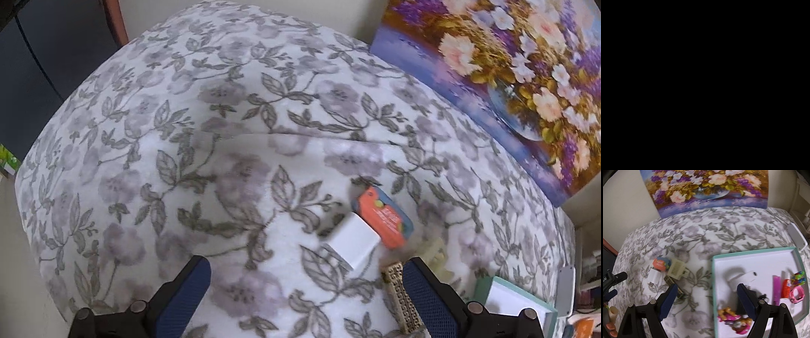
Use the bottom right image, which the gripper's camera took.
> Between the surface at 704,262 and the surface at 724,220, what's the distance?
18.2 centimetres
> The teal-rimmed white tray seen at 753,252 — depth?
19.6 centimetres
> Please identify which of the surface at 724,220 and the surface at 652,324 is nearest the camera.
the surface at 652,324
